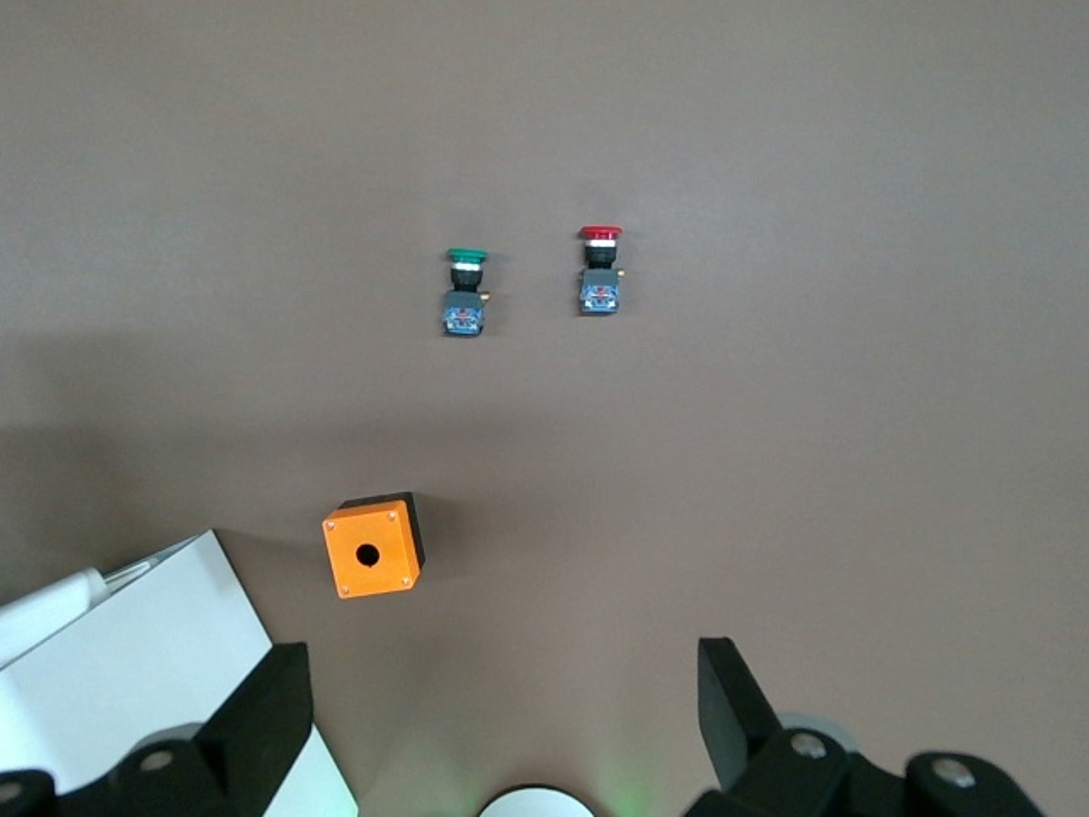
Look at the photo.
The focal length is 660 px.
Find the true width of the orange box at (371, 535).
about 84 millimeters
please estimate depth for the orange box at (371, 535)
about 607 millimeters
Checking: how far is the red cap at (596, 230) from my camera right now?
about 603 millimeters
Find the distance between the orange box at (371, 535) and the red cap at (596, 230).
about 348 millimeters
